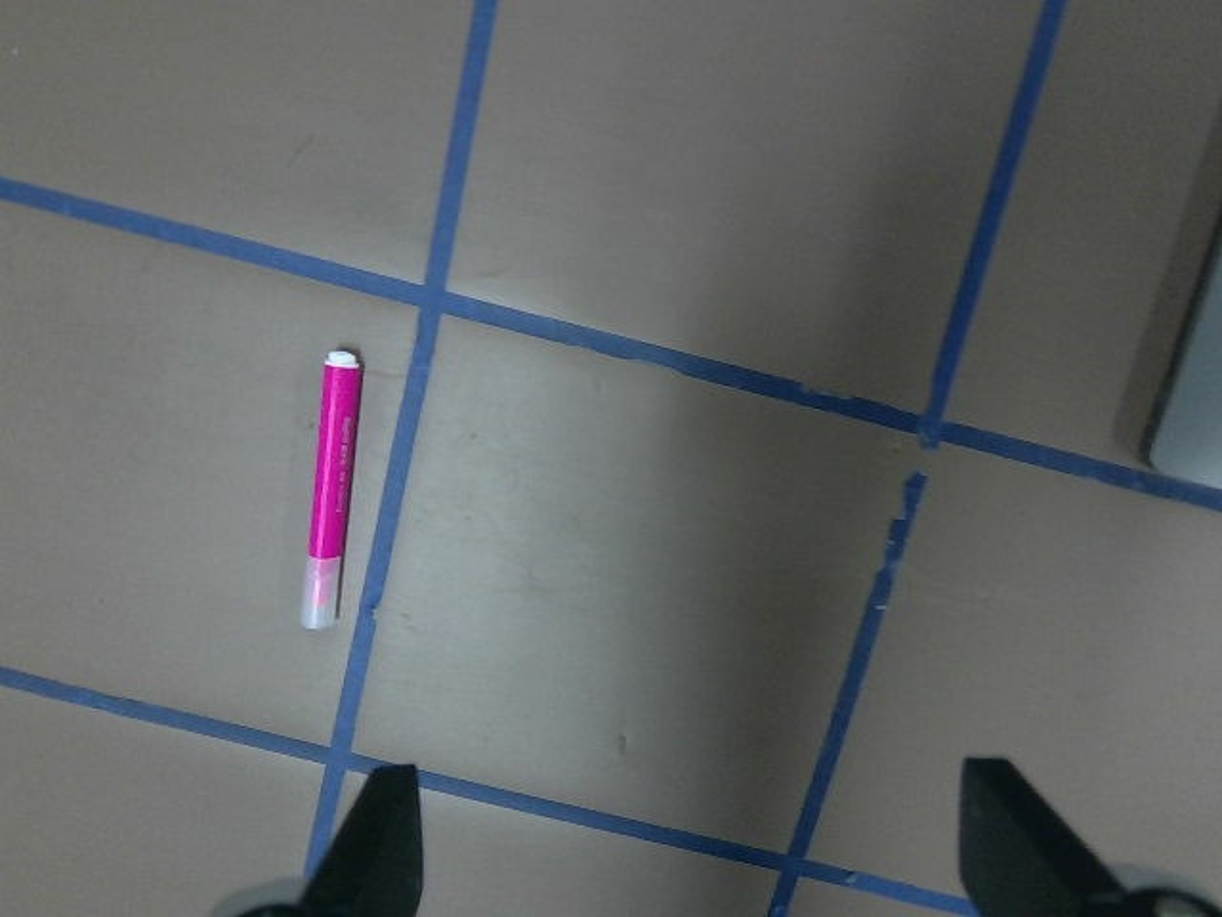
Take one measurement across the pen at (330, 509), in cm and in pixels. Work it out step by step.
Actual span ≈ 13.1 cm
Endpoints: (319, 626), (345, 352)
Span in pixels = √((345 − 319)² + (626 − 352)²) = 275 px
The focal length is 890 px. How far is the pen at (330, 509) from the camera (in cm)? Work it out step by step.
Distance from the camera = focal length × actual span ÷ span in pixels = 890 × 13.1 ÷ 275 = 42.4 cm
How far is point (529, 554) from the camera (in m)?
0.427
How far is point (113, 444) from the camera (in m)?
0.415
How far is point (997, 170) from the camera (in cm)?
38.6
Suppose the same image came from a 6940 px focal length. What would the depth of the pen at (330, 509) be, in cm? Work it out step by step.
Distance from the camera = focal length × actual span ÷ span in pixels = 6940 × 13.1 ÷ 275 = 330.6 cm
